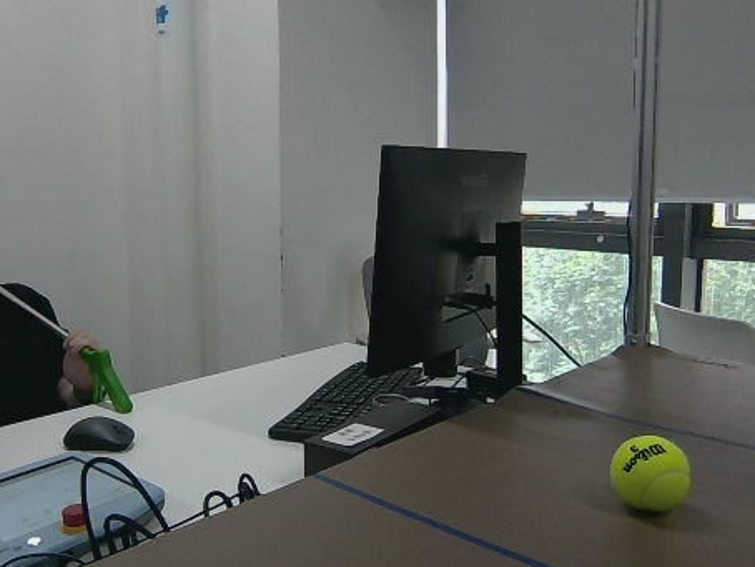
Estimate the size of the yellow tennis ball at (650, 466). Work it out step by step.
Physical span ≈ 6.5 cm
Edge pixels: (650, 436), (650, 509)
Span in pixels = 509 - 436 = 73 px
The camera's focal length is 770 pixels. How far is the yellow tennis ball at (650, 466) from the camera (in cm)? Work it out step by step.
Depth = focal length × physical span / span in pixels = 770 × 6.5 / 73 = 68.6 cm
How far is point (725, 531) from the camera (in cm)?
67.3
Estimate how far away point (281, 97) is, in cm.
241.2
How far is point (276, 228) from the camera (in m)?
2.454
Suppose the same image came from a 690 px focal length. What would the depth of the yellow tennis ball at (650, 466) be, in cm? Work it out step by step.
Depth = focal length × physical span / span in pixels = 690 × 6.5 / 73 = 61.4 cm
